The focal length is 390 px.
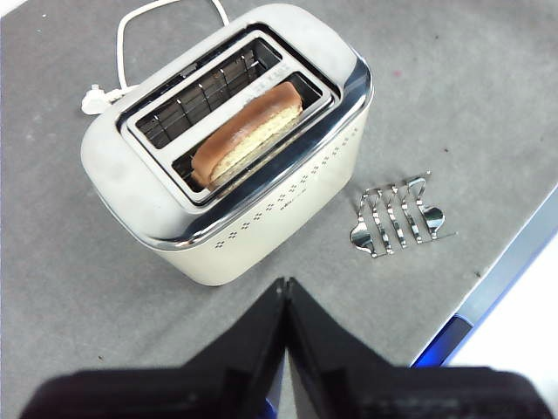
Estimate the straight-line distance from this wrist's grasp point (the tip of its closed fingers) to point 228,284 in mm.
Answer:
349

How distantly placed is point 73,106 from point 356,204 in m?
0.422

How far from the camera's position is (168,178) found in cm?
31.6

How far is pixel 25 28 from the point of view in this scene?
626 millimetres

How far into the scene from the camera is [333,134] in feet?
1.091

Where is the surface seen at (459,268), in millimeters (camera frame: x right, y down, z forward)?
(203, 68, 464)

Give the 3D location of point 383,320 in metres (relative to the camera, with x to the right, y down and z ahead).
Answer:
(0.110, 0.125, 0.447)

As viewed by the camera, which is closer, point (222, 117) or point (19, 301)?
point (222, 117)

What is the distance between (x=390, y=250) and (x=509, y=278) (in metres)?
0.142

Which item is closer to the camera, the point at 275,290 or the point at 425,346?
the point at 275,290

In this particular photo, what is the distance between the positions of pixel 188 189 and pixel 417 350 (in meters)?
0.303

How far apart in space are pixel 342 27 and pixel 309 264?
0.367 metres

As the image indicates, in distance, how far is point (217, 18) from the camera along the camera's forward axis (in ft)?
1.996

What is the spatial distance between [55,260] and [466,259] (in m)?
0.495

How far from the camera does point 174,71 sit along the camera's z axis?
355 mm

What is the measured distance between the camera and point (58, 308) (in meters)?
0.466

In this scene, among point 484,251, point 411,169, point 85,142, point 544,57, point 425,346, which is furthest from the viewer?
point 544,57

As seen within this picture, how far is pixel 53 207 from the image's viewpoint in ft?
1.686

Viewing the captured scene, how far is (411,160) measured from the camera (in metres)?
0.517

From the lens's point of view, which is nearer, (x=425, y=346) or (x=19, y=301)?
(x=425, y=346)

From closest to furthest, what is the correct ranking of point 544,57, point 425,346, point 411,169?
point 425,346 → point 411,169 → point 544,57

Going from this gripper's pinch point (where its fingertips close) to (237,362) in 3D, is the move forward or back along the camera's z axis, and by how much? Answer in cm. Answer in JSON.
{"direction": "back", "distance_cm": 5.3}

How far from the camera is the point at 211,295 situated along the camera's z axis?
46.5 cm

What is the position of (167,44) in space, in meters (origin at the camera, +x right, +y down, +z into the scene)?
(-0.176, -0.248, 0.594)

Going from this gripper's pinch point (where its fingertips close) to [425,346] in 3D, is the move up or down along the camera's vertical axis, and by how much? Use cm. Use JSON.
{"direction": "down", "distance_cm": 12.3}

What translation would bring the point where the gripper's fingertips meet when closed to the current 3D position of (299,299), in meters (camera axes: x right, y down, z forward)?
(0.004, -0.002, -0.021)

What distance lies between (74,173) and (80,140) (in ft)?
0.166
